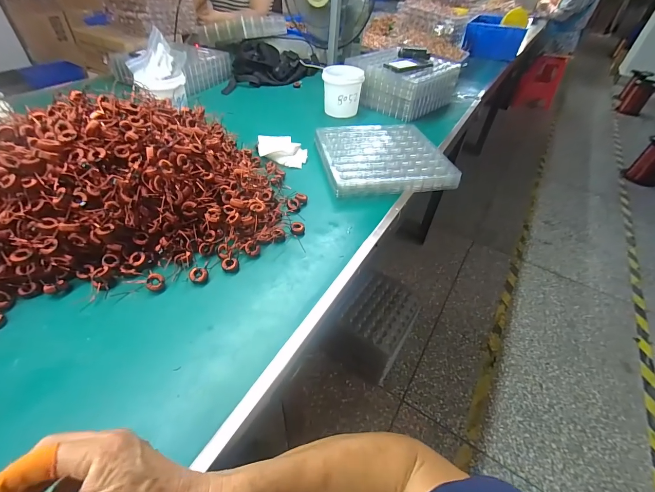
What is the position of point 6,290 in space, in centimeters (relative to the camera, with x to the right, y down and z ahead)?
(-46.4, 6.4, 44.8)

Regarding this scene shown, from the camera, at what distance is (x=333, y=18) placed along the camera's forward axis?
1.205 m

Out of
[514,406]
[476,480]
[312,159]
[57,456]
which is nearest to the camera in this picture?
[57,456]

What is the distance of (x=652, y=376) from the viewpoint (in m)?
1.172

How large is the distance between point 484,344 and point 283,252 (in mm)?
1046

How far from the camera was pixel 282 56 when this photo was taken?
125.5 centimetres

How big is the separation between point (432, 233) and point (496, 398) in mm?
767

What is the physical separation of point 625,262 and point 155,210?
209.4 centimetres

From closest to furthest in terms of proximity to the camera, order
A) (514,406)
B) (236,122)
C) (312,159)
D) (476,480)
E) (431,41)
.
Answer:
(476,480) → (312,159) → (236,122) → (514,406) → (431,41)

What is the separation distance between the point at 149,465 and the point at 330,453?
0.153 meters

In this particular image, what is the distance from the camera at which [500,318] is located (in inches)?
52.73

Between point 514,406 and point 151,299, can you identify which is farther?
point 514,406

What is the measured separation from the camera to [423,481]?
294mm

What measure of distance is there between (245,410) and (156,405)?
0.103 metres

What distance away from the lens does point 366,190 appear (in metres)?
0.694

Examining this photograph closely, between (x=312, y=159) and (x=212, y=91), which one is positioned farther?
(x=212, y=91)

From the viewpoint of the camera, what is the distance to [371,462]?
29.8cm

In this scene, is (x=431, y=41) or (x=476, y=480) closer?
(x=476, y=480)

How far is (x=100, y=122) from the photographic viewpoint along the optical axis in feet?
1.627

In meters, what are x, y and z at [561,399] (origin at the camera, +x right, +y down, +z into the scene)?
(0.824, 0.539, 1.108)

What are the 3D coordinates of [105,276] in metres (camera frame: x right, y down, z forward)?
(-0.338, 0.047, 0.472)

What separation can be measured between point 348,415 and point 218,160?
0.891 meters

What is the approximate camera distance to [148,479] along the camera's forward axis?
0.213 meters
